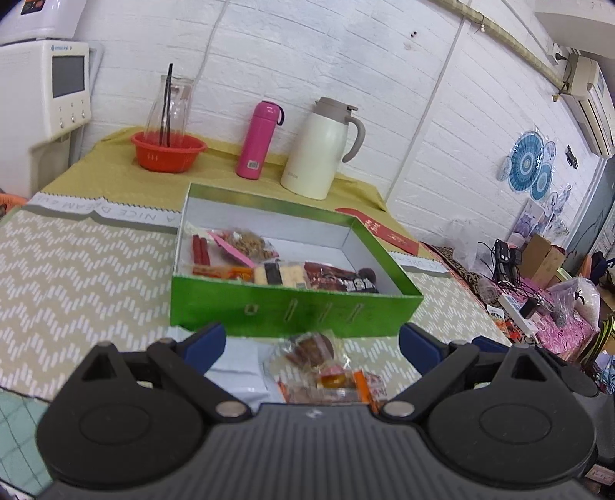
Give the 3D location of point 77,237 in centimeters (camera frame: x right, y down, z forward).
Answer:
(-30.5, -2.3, 26.8)

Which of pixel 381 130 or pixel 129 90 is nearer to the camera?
pixel 129 90

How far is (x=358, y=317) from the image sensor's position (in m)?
0.300

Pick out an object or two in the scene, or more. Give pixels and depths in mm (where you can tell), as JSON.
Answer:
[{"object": "red envelope", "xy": [381, 231]}, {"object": "green box", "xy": [296, 310], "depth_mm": 263}, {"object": "glass carafe", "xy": [174, 112]}, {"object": "pink flask", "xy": [258, 140], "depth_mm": 638}, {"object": "white jug", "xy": [321, 150], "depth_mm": 656}]

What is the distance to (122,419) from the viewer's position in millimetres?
46

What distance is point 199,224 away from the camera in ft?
1.299

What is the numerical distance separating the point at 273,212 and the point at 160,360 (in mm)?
364

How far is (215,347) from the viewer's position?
0.386 ft

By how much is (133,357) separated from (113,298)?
0.682ft

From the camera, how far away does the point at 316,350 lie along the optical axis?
246mm

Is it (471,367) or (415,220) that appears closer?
(471,367)

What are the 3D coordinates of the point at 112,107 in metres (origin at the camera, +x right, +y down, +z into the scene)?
(-0.523, -0.380, 0.518)

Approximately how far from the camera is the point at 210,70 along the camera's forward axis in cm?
56.3

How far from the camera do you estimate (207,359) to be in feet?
0.362

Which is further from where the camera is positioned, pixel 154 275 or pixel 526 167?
pixel 526 167

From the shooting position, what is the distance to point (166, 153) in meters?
0.492

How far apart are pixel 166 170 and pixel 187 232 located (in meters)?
0.269

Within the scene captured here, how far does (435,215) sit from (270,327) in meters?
0.942
